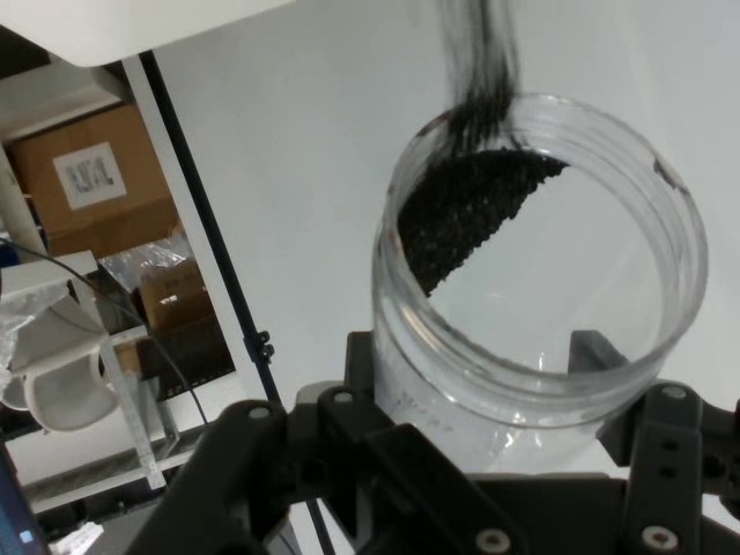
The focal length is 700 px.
Question: I want to know how far the spot at 134,433 is from the camera.
Answer: 353cm

Question: When you look at this picture and think about how far things are from the camera, which would you say is nearer, the spot at 150,199 or the spot at 42,357?
Answer: the spot at 150,199

Question: How far away does the spot at 111,213 sit from the point where this was shot?
Answer: 124cm

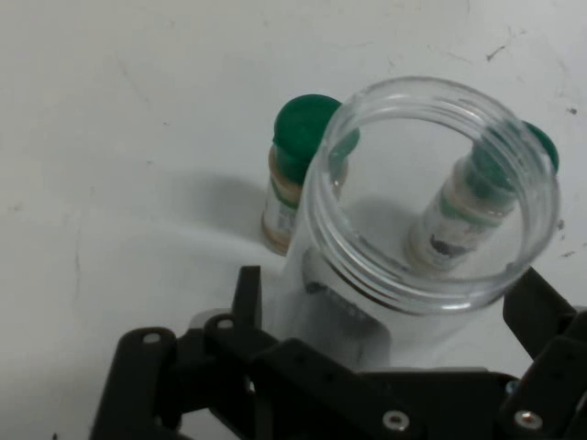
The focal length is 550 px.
Question: I want to know how far the spot at 186,317 is from the camera.
Answer: 30cm

Question: When you look at this picture and think about how far things are from the camera, which would you say is nearer, the spot at 448,212 or the spot at 332,73?
Answer: the spot at 448,212

Question: How far away does the spot at 285,38 sit from the point where this was shot?
Answer: 40cm

